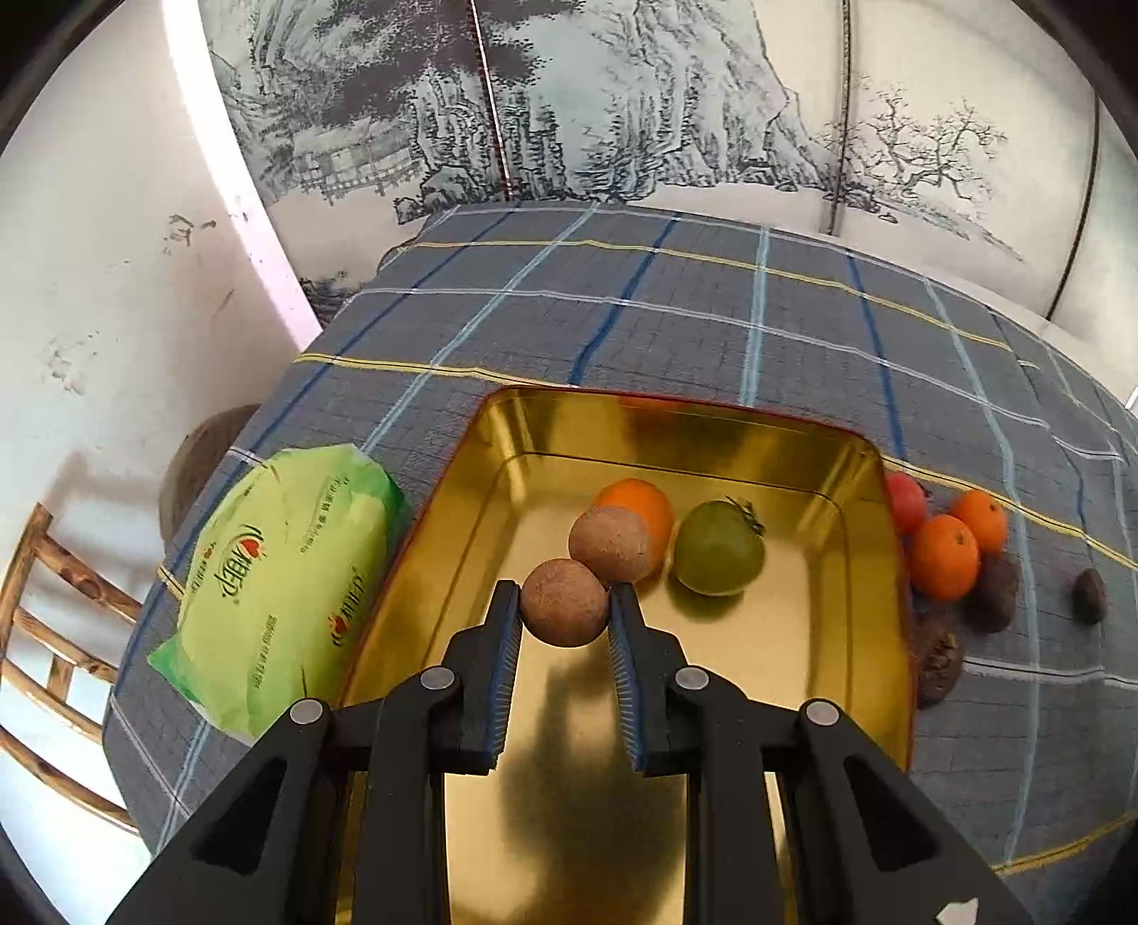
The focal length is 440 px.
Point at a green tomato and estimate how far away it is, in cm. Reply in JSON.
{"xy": [718, 548], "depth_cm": 15.5}
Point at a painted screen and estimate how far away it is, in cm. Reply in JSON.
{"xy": [569, 107], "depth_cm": 43.0}
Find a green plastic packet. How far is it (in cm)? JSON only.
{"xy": [284, 583], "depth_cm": 14.2}
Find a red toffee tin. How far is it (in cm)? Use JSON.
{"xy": [839, 626], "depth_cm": 15.4}
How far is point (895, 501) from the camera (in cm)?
16.1
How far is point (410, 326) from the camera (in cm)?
33.2
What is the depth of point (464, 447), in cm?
17.4
